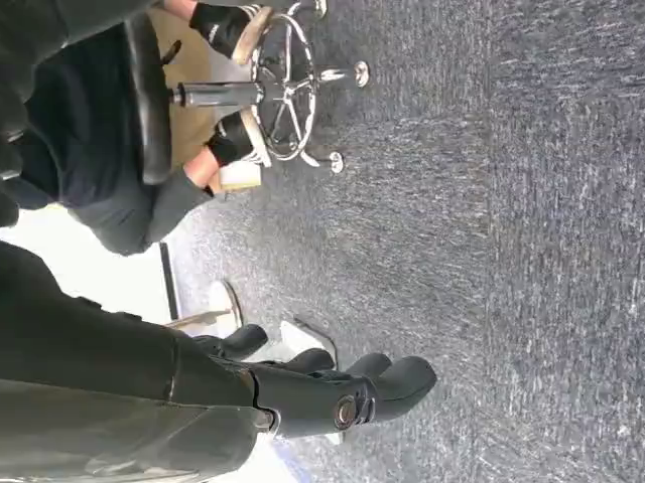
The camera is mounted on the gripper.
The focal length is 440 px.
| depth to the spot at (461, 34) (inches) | 28.0 |
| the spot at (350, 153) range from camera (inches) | 41.0 |
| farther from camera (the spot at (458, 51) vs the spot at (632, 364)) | spot at (458, 51) |
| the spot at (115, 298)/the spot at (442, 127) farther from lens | spot at (115, 298) |
